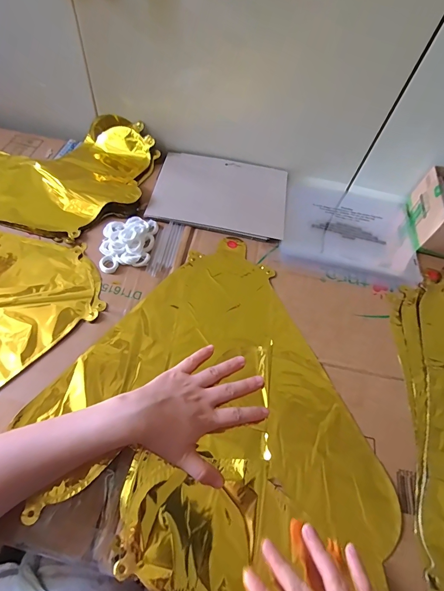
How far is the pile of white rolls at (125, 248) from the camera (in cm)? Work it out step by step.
Edge pixels: (100, 245), (154, 245)
Physical span ≈ 7.7 cm
Span in the image = 154 - 100 = 54 px
Focal length ≈ 330 px
Distance from the camera = focal length · physical span / span in the image = 330 · 7.7 / 54 = 47.1 cm
